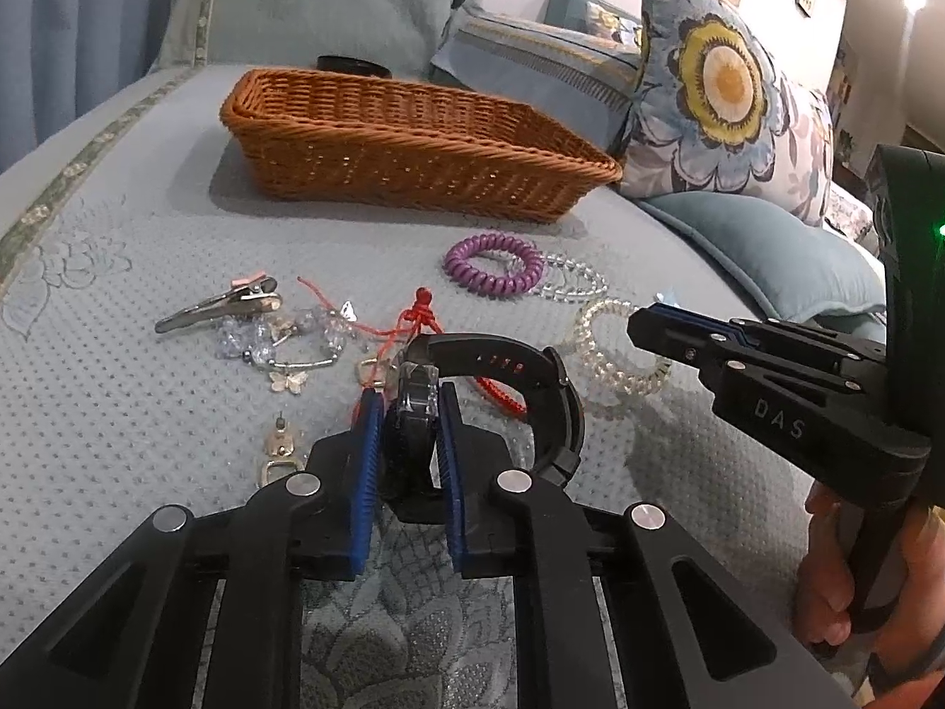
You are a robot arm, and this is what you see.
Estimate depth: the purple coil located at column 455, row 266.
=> 23.8 centimeters.
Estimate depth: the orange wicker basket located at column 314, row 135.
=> 22.6 centimeters.
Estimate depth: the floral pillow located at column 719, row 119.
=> 43.5 centimeters.
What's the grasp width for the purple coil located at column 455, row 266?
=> Just about 5.6 centimeters.
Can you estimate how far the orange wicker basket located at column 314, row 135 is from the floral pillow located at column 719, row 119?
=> Around 52.7 centimeters, point to point.
